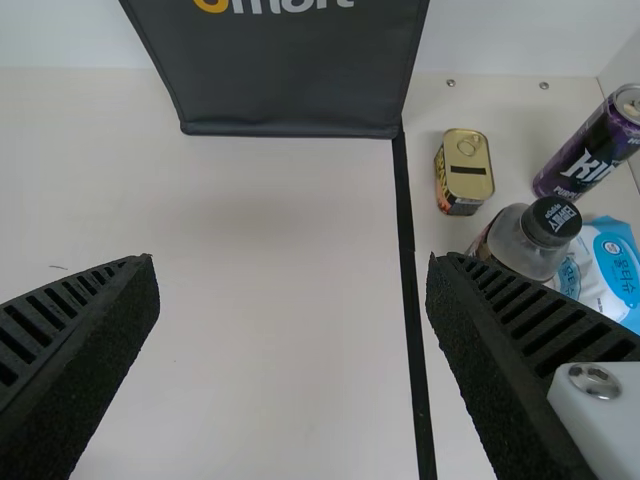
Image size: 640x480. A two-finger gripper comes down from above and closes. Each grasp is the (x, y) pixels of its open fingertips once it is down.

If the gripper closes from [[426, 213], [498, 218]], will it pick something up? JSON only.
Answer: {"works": false, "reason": "slips"}

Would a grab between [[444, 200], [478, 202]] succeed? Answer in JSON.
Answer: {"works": false, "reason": "too_narrow"}

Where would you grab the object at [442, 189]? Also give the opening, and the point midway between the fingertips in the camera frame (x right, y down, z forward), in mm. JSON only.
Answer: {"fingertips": [[428, 178], [492, 204]], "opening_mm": 84, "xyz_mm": [175, -61, 493]}

